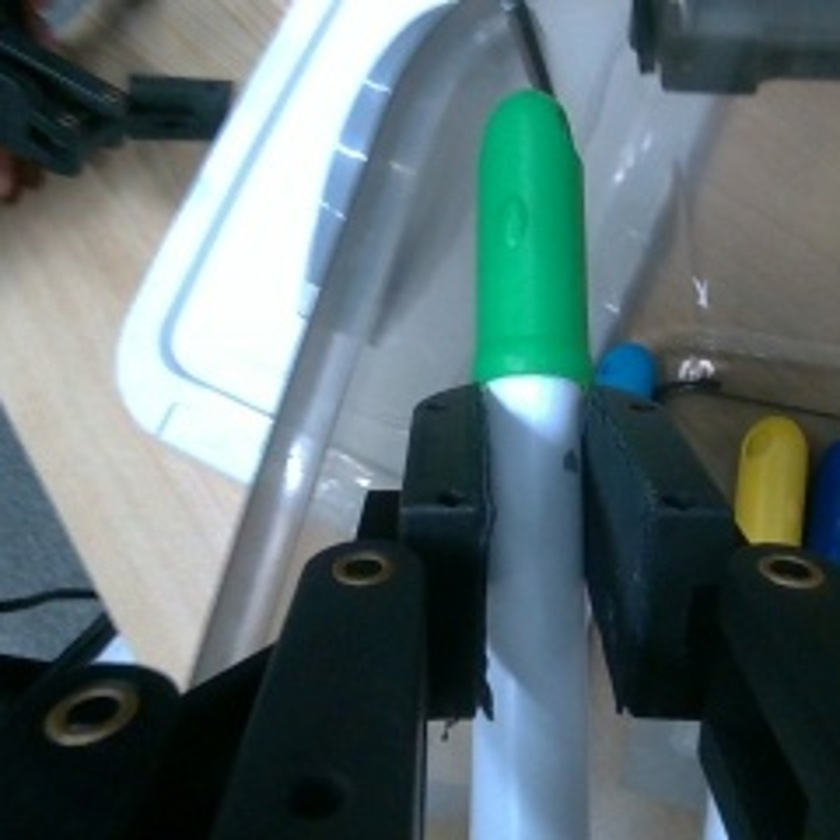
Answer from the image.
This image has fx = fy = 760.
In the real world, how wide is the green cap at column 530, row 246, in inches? Approximately 0.7 inches
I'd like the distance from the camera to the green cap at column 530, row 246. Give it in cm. Approximately 11.2 centimeters
